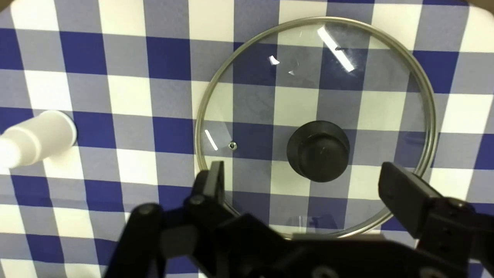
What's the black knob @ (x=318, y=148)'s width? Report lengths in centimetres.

about 5.9 cm

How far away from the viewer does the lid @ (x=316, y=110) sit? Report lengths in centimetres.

about 30.1 cm

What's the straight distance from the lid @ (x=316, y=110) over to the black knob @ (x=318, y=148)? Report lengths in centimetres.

about 6.2 cm

